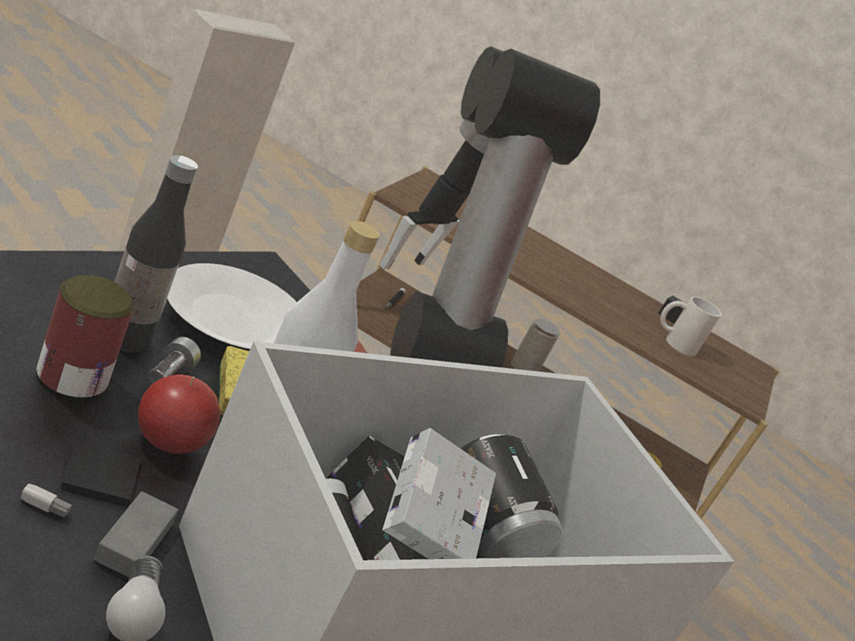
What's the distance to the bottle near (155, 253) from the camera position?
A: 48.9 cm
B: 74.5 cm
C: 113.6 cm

C

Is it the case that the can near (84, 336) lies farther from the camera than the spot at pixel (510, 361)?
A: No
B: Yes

A

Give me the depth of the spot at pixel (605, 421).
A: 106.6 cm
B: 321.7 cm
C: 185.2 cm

A

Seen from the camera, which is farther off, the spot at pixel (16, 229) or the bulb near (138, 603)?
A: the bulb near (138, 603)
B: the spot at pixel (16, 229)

B

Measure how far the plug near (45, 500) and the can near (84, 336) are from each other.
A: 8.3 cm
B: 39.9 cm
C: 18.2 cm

C

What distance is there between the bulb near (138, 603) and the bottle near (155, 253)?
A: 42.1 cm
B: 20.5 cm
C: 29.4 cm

A

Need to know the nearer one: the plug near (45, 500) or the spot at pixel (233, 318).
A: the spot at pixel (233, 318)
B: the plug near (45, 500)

B

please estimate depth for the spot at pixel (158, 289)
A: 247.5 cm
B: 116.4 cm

B

